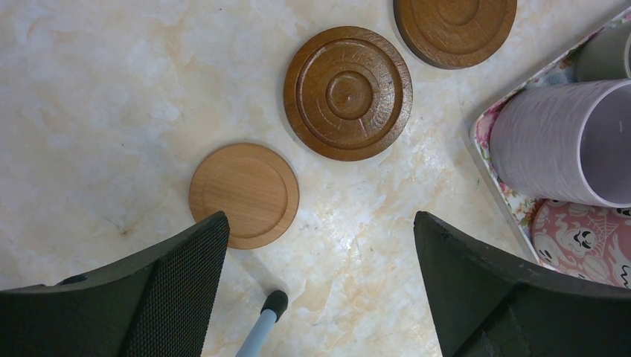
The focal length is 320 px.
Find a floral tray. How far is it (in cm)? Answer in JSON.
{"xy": [555, 74], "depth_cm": 30.3}
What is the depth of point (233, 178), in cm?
26.6
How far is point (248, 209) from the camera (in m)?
0.27
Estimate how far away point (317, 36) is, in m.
0.26
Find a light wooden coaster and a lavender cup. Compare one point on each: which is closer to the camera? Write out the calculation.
Light wooden coaster: at (244, 184), depth ≈ 26.8 cm
Lavender cup: at (559, 148), depth ≈ 23.1 cm
Depths: 23.1 < 26.8
Closer to the camera: lavender cup
